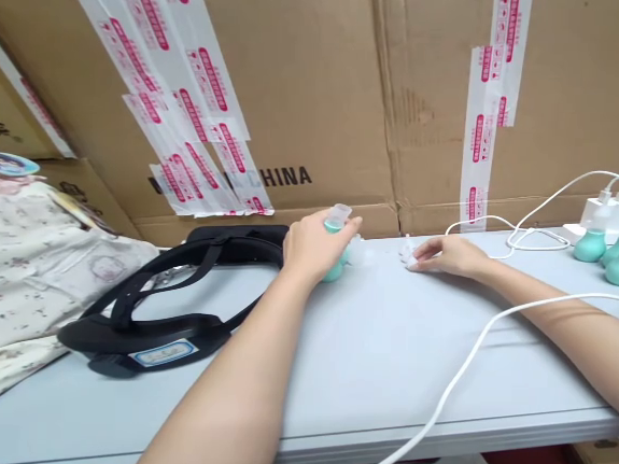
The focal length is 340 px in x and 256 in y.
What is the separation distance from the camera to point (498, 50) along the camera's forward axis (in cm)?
39.1

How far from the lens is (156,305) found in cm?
47.4

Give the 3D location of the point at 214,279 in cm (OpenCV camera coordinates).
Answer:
(-12.0, 8.8, 50.9)

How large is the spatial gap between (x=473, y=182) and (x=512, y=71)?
186mm

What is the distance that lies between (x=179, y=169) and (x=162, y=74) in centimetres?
14.6

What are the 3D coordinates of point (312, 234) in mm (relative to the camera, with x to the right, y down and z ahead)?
(6, 4, 363)

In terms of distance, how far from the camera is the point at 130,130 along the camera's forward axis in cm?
53.2

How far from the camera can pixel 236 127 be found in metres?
0.51

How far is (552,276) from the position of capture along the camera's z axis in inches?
13.66

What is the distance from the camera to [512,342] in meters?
0.26

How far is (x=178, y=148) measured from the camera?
538 mm

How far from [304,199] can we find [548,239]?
38.7cm

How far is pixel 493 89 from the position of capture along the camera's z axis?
16.35 inches

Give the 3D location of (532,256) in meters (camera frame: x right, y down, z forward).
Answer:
(0.304, 0.042, 0.401)

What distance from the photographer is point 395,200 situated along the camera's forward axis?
0.53 m
